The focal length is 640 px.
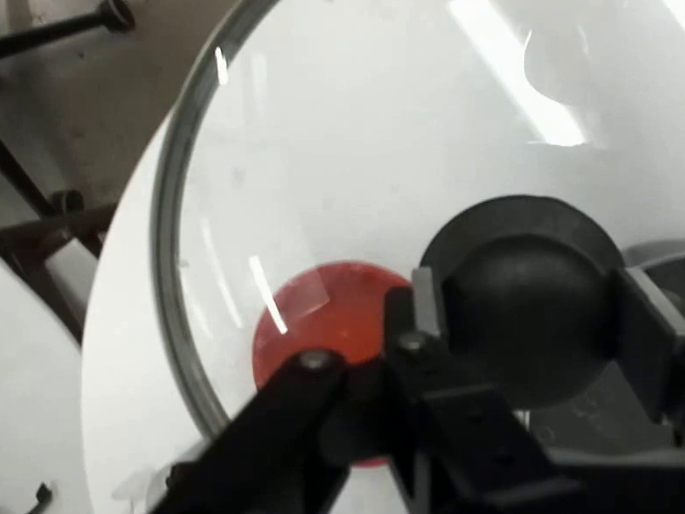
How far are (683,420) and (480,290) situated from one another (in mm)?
52

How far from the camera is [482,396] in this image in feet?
0.333

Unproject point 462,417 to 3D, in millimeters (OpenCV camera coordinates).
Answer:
(18, 24, 97)

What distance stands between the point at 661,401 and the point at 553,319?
0.097 ft

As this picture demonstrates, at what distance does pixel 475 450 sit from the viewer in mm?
90

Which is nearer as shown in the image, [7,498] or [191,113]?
[191,113]

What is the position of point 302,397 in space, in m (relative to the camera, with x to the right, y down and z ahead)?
(-0.006, 0.024, 0.110)

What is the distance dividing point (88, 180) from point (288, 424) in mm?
1467

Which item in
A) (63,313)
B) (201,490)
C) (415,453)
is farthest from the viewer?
(63,313)

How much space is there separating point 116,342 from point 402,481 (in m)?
0.545

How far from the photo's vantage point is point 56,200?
4.668ft

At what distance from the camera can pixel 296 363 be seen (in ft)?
0.391

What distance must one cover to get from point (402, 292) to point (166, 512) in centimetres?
8.2

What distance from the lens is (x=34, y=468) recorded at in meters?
0.887

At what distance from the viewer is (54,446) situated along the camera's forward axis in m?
0.874

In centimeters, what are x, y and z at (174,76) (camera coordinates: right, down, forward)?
(-35.2, -38.1, 138.0)

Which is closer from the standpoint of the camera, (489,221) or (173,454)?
(489,221)

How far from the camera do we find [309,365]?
0.384 feet

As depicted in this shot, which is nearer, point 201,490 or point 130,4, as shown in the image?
point 201,490

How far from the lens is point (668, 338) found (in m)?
0.128

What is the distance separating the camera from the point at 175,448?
61.8cm

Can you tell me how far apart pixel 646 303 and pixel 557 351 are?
0.077ft

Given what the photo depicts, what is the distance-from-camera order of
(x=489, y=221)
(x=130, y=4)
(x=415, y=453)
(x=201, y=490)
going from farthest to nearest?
(x=130, y=4) → (x=489, y=221) → (x=415, y=453) → (x=201, y=490)
